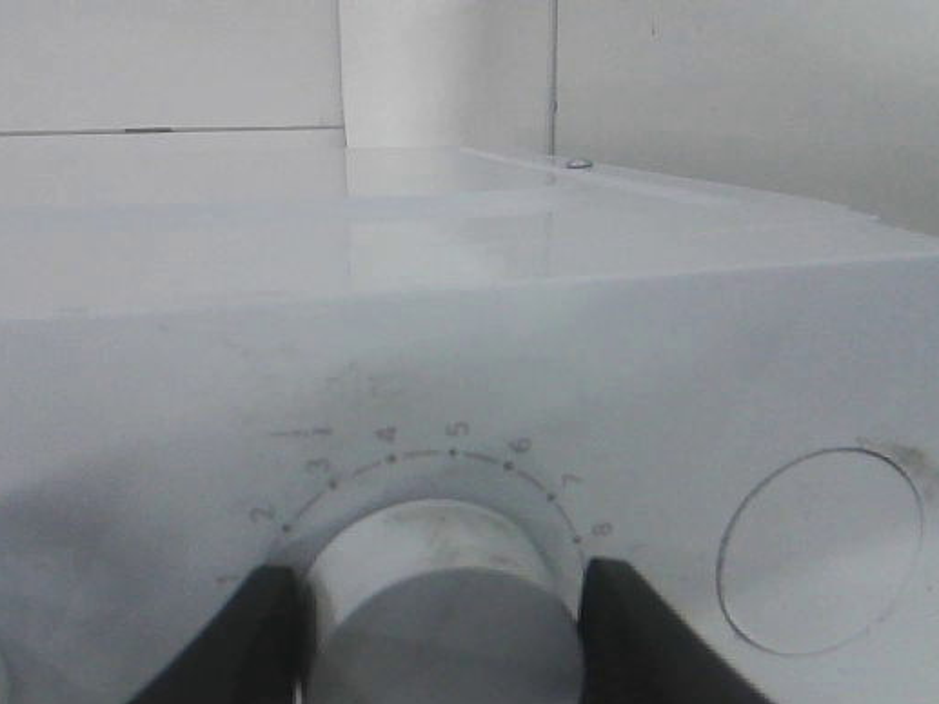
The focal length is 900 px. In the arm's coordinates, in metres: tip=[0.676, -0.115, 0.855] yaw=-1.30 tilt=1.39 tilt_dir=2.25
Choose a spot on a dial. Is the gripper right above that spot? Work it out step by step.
Dial: pixel (442, 664)
Where the gripper would land: (431, 635)
Gap right in the picture ≈ 0.008 m
Gap up in the picture ≈ 0.007 m (measured in the arm's xy plane; from this camera angle, the point appears below the landing spot)
Picture right, in the arm's axes = (cos(yaw), sin(yaw)) = (cos(-1.30), sin(-1.30)) = (0.267, -0.964)
Picture up, in the arm's axes = (-sin(yaw), cos(yaw)) = (0.964, 0.267)
Move = gap right × picture right + gap up × picture up = 0.008 × (0.267, -0.964) + 0.007 × (0.964, 0.267) = (0.009, -0.006) m
Goal = tip + move = (0.676, -0.115) + (0.009, -0.006) = (0.685, -0.121) m
Distance to move = √(0.009² + (-0.006)²) = 0.011 m
Lined up (within 0.02 m)? 0.011 < 0.02, so yes
